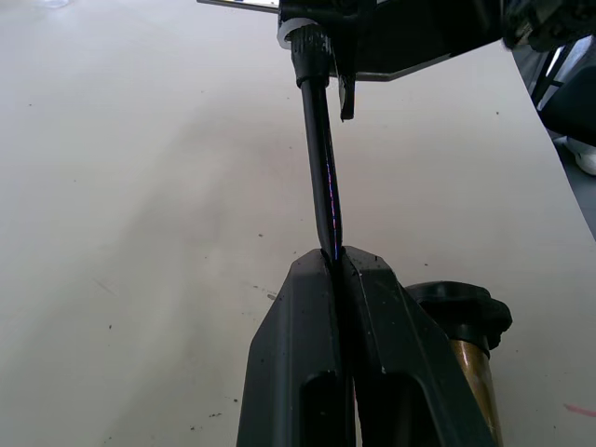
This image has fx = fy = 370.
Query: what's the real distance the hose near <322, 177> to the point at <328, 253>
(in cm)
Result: 2.2 centimetres
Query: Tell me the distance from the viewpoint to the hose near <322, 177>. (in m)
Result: 0.104 metres
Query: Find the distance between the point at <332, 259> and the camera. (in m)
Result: 0.098 metres
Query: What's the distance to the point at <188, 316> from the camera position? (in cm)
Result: 16.3 centimetres
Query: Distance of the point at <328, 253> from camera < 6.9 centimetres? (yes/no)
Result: no
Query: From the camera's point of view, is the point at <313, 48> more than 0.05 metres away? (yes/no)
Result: yes
